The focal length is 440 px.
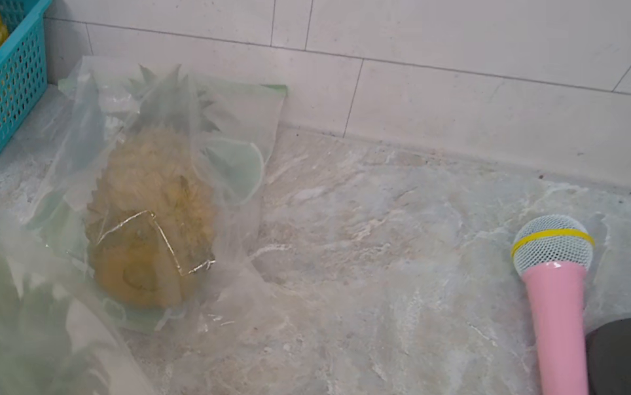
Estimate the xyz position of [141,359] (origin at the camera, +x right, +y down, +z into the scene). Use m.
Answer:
(-0.147, 0.129, 0.345)

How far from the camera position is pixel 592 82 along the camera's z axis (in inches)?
20.30

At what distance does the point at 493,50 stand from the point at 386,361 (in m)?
0.287

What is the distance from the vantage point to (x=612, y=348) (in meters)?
0.406

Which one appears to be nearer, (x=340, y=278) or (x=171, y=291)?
(x=171, y=291)

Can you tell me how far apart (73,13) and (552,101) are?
506mm

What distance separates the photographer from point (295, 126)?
22.57 inches

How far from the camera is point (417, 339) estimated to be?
1.318ft

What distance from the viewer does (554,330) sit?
1.295 ft

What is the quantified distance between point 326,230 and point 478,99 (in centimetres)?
19.1

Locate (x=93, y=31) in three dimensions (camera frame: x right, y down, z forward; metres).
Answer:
(-0.264, -0.188, 0.518)

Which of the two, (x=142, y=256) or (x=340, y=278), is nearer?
(x=142, y=256)

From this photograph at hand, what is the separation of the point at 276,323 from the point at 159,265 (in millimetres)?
124

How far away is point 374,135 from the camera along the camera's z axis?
574mm

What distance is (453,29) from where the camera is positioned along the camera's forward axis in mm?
494

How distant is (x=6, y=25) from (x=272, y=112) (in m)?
0.345

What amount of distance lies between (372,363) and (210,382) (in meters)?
0.135

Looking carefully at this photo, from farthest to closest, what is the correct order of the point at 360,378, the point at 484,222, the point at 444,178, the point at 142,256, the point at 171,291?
the point at 444,178
the point at 484,222
the point at 360,378
the point at 171,291
the point at 142,256

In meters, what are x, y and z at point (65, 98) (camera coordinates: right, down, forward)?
(-0.329, -0.129, 0.552)

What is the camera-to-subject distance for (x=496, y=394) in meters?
0.382

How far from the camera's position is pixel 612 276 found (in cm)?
47.8

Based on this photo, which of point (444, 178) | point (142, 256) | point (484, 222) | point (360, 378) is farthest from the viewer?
point (444, 178)

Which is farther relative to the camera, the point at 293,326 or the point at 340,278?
the point at 340,278
